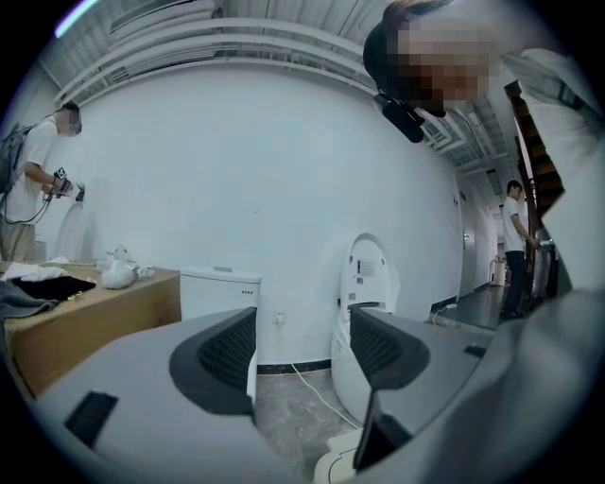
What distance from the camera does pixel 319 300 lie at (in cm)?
85.7

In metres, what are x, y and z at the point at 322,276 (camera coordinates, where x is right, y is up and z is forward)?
(0.112, -0.223, 0.870)

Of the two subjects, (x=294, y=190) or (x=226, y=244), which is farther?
(x=294, y=190)

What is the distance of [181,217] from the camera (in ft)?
2.17

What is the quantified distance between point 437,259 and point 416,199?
2.406 ft

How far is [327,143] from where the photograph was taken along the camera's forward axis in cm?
94.7

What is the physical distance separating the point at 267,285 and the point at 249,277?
23.5 cm

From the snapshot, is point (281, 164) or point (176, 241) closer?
point (176, 241)

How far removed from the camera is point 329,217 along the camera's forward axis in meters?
0.91

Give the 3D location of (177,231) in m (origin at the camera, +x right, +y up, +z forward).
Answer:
(-0.725, 0.055, 0.652)

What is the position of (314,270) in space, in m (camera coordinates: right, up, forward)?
(0.058, -0.183, 0.857)

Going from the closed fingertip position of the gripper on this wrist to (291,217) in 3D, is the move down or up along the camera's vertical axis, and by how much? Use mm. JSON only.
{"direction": "up", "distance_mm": 191}

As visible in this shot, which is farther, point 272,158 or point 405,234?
point 405,234

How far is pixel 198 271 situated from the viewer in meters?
0.50

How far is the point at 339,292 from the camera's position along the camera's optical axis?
2.925 feet

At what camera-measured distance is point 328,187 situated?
920mm

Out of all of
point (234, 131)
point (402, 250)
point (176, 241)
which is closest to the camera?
point (176, 241)

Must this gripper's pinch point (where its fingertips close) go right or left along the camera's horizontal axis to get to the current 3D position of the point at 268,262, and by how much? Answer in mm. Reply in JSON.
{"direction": "left", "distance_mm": 211}

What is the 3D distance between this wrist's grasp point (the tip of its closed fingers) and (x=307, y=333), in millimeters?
894

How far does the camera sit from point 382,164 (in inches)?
43.00

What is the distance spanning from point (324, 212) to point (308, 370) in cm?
109.5

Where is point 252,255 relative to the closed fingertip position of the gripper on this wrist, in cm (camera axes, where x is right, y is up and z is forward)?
(-29.7, -3.0, 65.6)

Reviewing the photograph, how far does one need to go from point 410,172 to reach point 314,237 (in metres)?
1.32

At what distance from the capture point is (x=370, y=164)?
1.05 m

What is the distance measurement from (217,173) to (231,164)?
99mm

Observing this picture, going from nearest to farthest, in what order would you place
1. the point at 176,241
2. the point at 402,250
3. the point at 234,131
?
the point at 176,241, the point at 234,131, the point at 402,250

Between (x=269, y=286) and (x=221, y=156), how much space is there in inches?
33.58
